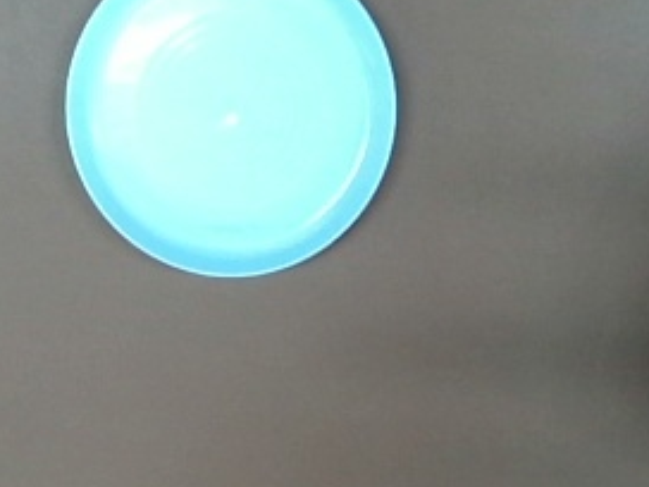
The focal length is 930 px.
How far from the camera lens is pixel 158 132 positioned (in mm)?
532

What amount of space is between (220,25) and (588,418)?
32.2 centimetres

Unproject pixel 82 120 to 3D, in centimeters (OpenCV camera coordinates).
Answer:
(-13.9, -7.0, 52.6)

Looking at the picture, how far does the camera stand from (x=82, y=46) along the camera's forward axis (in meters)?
0.517

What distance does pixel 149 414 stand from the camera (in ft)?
1.870

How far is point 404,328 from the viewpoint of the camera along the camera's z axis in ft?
1.851

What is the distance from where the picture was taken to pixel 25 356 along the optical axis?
0.562 m

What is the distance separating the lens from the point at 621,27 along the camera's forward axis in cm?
53.7

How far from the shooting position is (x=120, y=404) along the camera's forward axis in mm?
569

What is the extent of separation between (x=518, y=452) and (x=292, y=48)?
281 millimetres

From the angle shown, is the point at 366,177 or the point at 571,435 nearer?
the point at 366,177

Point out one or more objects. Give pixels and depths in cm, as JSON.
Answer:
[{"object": "blue plate", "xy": [230, 106], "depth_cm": 53.1}]

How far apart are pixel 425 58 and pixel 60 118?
0.213 m

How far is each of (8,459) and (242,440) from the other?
0.153 metres

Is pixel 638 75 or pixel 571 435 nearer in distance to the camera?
pixel 638 75

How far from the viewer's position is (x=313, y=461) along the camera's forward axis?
578 millimetres

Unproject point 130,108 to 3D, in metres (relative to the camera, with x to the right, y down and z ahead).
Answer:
(-0.111, -0.076, 0.529)
